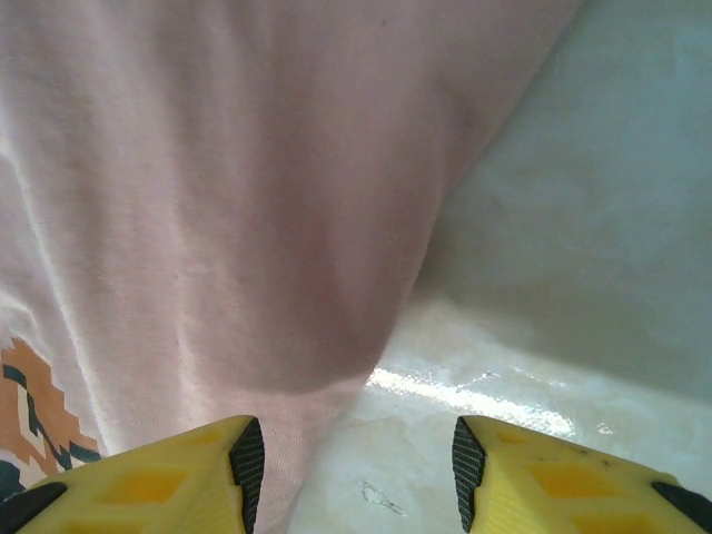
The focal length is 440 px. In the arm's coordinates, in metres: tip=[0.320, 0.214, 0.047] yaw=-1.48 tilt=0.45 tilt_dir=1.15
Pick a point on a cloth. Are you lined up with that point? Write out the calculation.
Cloth: at (230, 171)
Spot straight below the gripper: (404, 372)
Offset right in the image ≈ -0.049 m
Offset up in the image ≈ 0.056 m
Image right, in the arm's axes = (cos(yaw), sin(yaw)) = (cos(-1.48), sin(-1.48)) = (0.091, -0.996)
Image up, in the arm's axes = (-sin(yaw), cos(yaw)) = (0.996, 0.091)
Move = offset right · image right + offset up · image up = -0.049 · (0.091, -0.996) + 0.056 · (0.996, 0.091) = (0.051, 0.054) m
New position = tip + move = (0.320, 0.214) + (0.051, 0.054) = (0.371, 0.268) m
Length of the move = √(0.051² + 0.054²) = 0.074 m
Lined up (within 0.02 m)? 0.074 ≥ 0.02, so no
